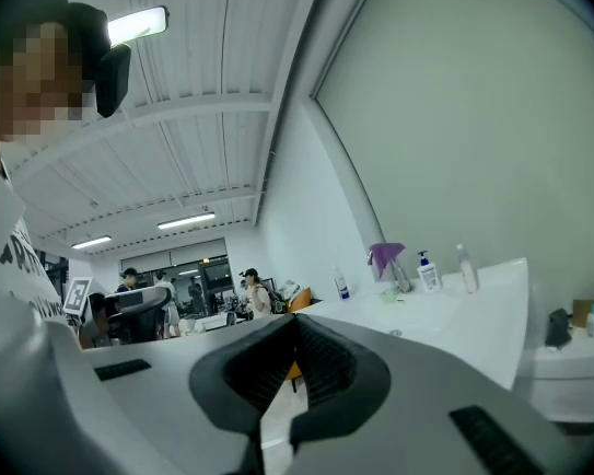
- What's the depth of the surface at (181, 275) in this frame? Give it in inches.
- 162.7 inches or so.
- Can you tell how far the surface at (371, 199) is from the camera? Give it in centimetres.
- Roughly 106.2 centimetres.
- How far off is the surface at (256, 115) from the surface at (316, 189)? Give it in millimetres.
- Looks like 1269 millimetres.
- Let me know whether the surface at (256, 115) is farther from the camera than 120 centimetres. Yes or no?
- yes
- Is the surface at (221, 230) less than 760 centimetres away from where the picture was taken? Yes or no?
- yes
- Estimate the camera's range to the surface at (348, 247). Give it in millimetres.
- The depth is 1151 millimetres.
